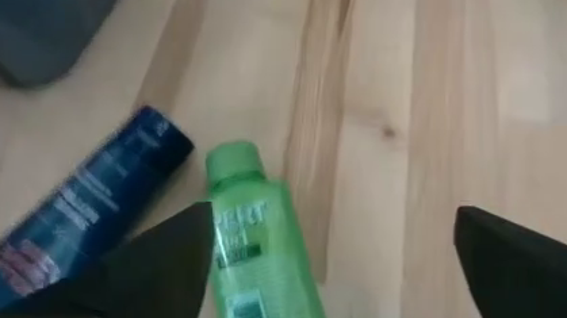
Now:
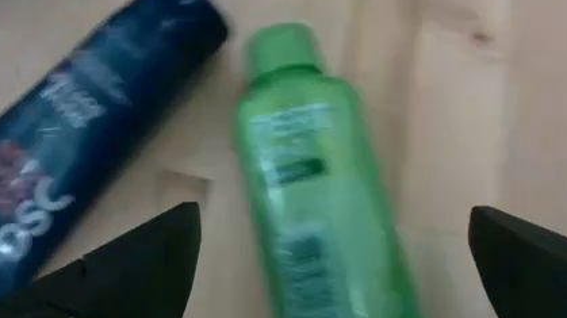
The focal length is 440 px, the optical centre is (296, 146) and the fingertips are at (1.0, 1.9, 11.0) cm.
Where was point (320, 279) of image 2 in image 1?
out of view
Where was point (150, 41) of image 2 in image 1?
[133, 163]
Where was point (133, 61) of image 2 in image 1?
[120, 179]
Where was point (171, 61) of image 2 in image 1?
[147, 177]
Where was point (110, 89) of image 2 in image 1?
[104, 200]
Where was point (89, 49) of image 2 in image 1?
[90, 169]
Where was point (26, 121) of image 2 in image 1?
[44, 226]
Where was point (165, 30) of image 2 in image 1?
[144, 154]
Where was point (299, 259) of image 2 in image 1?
out of view
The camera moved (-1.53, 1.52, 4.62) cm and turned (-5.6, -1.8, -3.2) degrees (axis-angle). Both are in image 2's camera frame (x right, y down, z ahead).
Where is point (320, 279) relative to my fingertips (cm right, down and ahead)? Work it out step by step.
Match in image 1: out of view, so can't triangulate
Depth ≈ 9.8 cm
Right of the camera = (x − centre x) × depth / focal length = (320 − 296) × 9.8 / 440 = 0.5 cm
Down from the camera = (y − centre y) × depth / focal length = (279 − 146) × 9.8 / 440 = 3.0 cm
Offset = (right, down, depth) − fingertips = (0.5, 3.0, 9.8) − (1.0, 1.9, 11.0) = (-0.5, 1.1, -1.2) cm
Between the fingers? yes
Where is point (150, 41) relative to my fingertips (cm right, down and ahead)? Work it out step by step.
Match in image 1: (133, 163)
Lens distortion: small
Corrected for the turn = (133, 163) rotated by (5.6, 1.8, 3.2) degrees = (149, 111)
Shift in y = 111 − 41 = 70 px
Pixels from centre = 111 − 146 = -35 px
Depth = (focal length × move down − pixels from centre × move ahead) / shift = (440 × 1.52 − (-35) × 4.62) / 70 = (668.8 − (-161.7)) / 70 = 830.5 / 70 = 11.9 cm
Right of the camera = (x − centre x) × depth / focal length = (150 − 296) × 11.9 / 440 = -3.9 cm
Down from the camera = (y − centre y) × depth / focal length = (41 − 146) × 11.9 / 440 = -2.8 cm
Offset = (right, down, depth) − fingertips = (-3.9, -2.8, 11.9) − (1.0, 1.9, 11.0) = (-4.9, -4.7, 0.9) cm
Between the fingers? no
